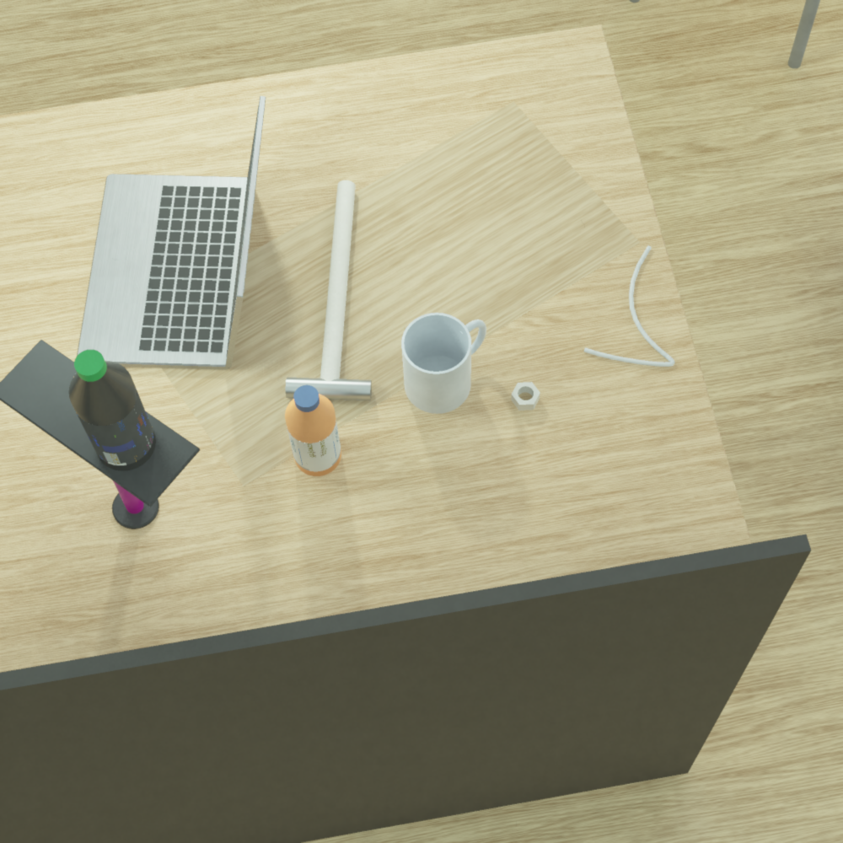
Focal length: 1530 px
### What's the camera depth reading for the laptop at (170, 267) in metres?
2.09m.

### Distance between the surface at (395, 614) and the nut at (526, 389) please
In metres, please.
0.44m.

### How far away does the bottle at (111, 411) sit from the point where this was shot in metres?
1.57m.

